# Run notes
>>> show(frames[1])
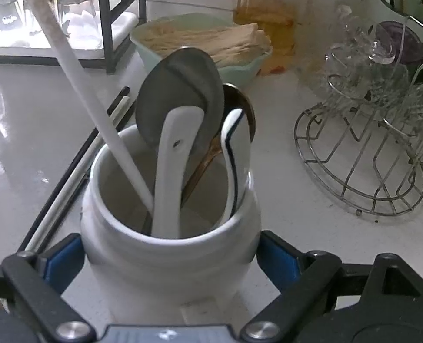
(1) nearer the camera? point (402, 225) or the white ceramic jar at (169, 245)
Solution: The white ceramic jar at (169, 245).
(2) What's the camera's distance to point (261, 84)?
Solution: 0.404 meters.
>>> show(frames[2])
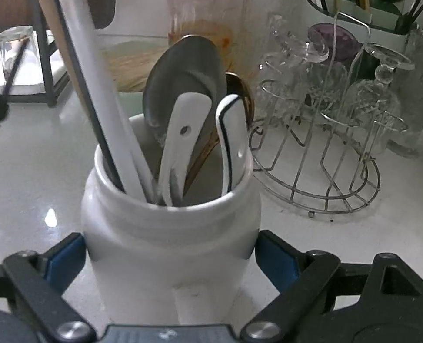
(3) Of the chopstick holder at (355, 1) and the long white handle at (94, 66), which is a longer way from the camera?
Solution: The chopstick holder.
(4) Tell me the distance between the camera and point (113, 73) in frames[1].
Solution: 0.387 meters.
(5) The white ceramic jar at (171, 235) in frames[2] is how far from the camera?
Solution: 0.099 meters.
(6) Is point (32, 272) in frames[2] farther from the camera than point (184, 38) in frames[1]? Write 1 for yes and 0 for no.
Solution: 0
